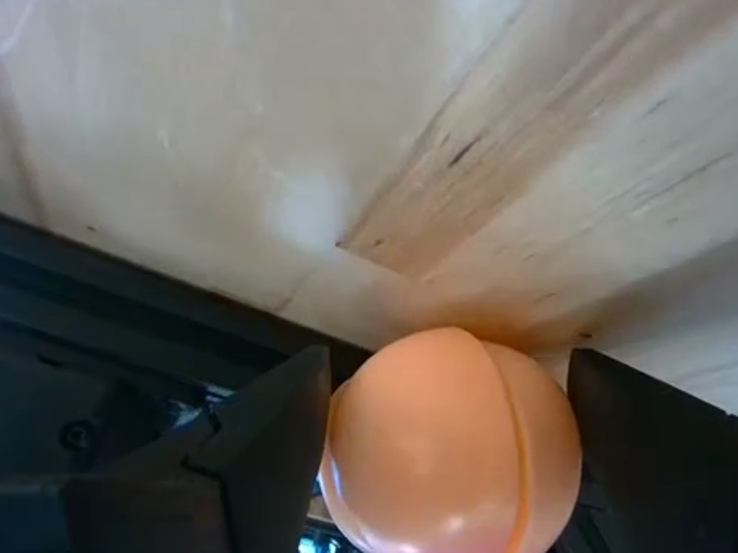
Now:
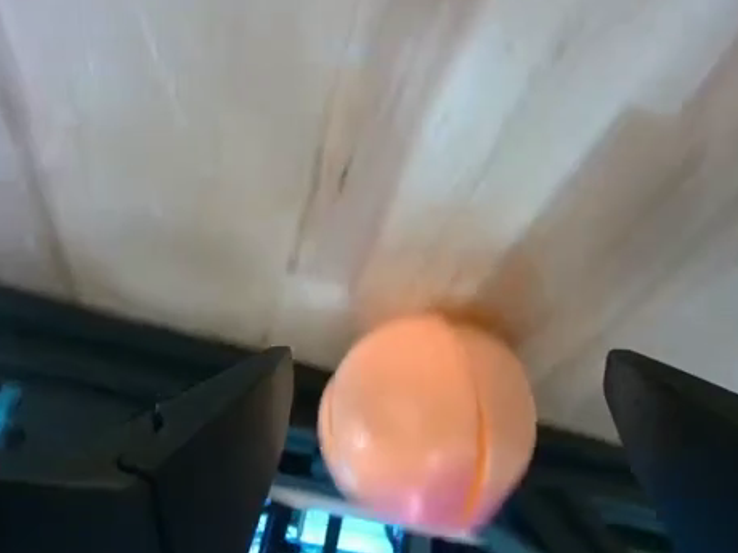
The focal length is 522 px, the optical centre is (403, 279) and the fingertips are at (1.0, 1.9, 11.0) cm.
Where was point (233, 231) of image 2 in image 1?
[272, 192]
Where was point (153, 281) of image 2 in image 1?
[149, 226]
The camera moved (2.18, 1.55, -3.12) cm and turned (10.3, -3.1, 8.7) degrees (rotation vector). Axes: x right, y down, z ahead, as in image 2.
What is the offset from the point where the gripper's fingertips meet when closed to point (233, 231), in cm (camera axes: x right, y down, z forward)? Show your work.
In image 1: (272, 192)
Lens distortion: small
Without the rotation = (272, 192) rotated by (-10.3, 3.1, -8.7) degrees = (298, 305)
Shift in y = 305 - 231 = 74 px
Pixels from centre = 305 - 279 = 26 px
Depth = (focal length * move down - pixels from centre * move ahead) / shift = (522 * 1.55 - 26 * (-3.12)) / 74 = (809.1 - (-81.12)) / 74 = 890.22 / 74 = 12.0 cm
Right of the camera = (x - centre x) * depth / focal length = (233 - 403) * 12.0 / 522 = -3.9 cm
Down from the camera = (y - centre y) * depth / focal length = (231 - 279) * 12.0 / 522 = -1.1 cm
Offset = (right, down, depth) - fingertips = (-3.9, -1.1, 12.0) - (1.0, 1.9, 11.0) = (-4.9, -3.0, 1.0) cm
Between the fingers? no
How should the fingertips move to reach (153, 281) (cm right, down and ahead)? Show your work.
In image 1: (149, 226)
Lens distortion: small
Without the rotation = (149, 226) rotated by (-10.3, 3.1, -8.7) degrees = (184, 356)
Shift in y = 356 - 281 = 75 px
Pixels from centre = 356 - 279 = 77 px
Depth = (focal length * move down - pixels from centre * move ahead) / shift = (522 * 1.55 - 77 * (-3.12)) / 75 = (809.1 - (-240.24)) / 75 = 1049.34 / 75 = 14.0 cm
Right of the camera = (x - centre x) * depth / focal length = (153 - 403) * 14.0 / 522 = -6.7 cm
Down from the camera = (y - centre y) * depth / focal length = (281 - 279) * 14.0 / 522 = 0.1 cm
Offset = (right, down, depth) - fingertips = (-6.7, 0.1, 14.0) - (1.0, 1.9, 11.0) = (-7.7, -1.8, 3.0) cm
Between the fingers? no
